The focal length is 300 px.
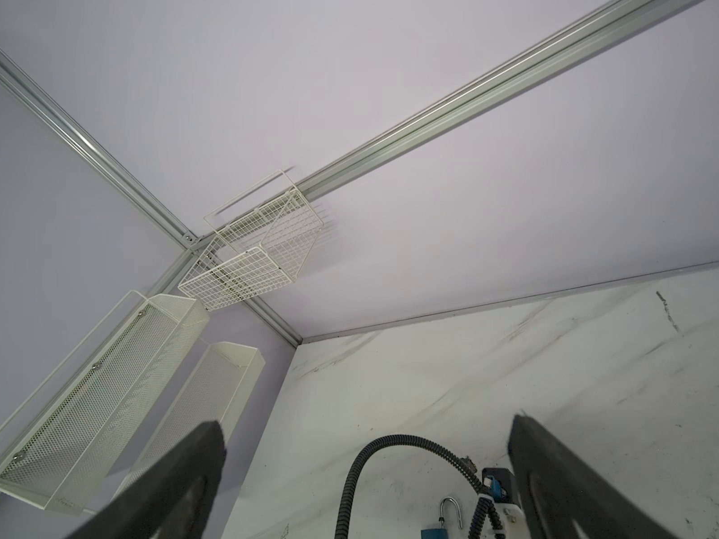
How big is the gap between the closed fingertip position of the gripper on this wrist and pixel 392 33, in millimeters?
417

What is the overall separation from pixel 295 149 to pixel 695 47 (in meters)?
0.513

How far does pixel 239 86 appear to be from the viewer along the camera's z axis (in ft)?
1.529

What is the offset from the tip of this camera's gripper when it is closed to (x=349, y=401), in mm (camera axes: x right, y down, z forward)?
(-22, 229, 593)

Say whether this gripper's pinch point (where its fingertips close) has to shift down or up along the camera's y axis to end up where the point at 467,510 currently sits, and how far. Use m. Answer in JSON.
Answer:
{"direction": "down", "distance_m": 0.273}

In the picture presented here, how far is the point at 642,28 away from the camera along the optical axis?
1.033 feet

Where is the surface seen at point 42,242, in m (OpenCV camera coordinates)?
(-0.576, -0.046, 0.555)

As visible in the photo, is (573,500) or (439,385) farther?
(439,385)

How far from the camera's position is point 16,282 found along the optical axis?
518 millimetres

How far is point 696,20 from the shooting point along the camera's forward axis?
30.1cm

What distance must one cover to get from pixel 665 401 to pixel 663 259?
22.3 cm

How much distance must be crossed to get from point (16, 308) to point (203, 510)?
2.225 feet

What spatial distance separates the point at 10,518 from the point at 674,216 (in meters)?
1.072

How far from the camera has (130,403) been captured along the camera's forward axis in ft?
1.630

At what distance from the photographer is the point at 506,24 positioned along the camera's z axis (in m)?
0.330

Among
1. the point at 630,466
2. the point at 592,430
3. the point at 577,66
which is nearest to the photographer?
the point at 577,66

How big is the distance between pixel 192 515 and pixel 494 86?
44.2cm

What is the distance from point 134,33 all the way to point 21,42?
0.833 ft

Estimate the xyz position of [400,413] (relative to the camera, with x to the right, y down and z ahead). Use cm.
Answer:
(7.9, 26.1, 59.6)

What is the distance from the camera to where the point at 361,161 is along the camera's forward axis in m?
0.478

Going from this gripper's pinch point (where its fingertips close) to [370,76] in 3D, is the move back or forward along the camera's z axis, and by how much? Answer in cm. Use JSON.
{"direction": "forward", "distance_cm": 30.6}

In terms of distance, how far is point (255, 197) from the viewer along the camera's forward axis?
0.620 m

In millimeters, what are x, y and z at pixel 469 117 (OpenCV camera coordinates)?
(144, -187, 390)

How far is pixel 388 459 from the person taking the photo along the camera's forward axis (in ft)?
1.811

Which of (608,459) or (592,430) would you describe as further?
(592,430)

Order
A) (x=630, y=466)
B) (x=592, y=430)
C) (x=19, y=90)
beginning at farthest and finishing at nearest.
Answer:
(x=19, y=90) → (x=592, y=430) → (x=630, y=466)

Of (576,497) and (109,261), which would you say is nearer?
(576,497)
